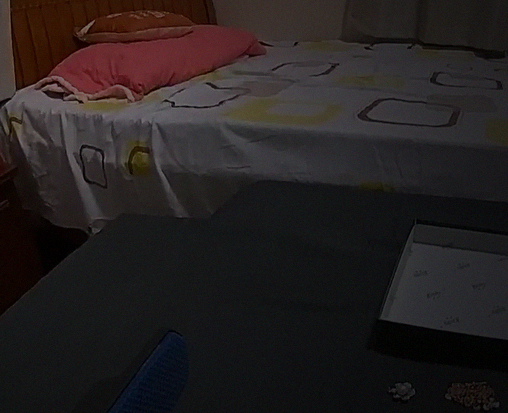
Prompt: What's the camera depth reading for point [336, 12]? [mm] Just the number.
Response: 2073

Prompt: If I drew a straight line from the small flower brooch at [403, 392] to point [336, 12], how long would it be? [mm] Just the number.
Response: 2086

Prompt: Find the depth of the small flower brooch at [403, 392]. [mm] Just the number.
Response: 349

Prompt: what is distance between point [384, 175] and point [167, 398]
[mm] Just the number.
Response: 727

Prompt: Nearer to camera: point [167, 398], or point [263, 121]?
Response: point [167, 398]

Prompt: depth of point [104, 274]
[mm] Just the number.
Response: 577

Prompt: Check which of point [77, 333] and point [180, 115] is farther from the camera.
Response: point [180, 115]

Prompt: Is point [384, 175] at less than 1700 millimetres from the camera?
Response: Yes

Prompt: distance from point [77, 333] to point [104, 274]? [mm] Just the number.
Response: 117

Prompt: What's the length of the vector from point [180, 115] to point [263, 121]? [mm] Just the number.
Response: 231

